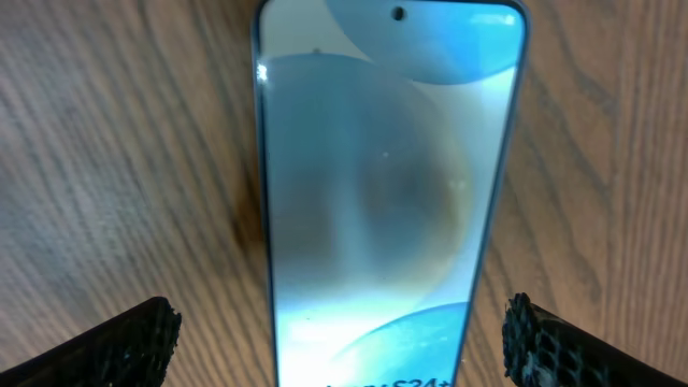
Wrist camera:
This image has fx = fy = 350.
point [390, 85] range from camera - 10 cm.
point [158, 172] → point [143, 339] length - 5 cm.
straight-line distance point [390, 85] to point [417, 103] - 1 cm.
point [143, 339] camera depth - 8 cm.
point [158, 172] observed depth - 11 cm.
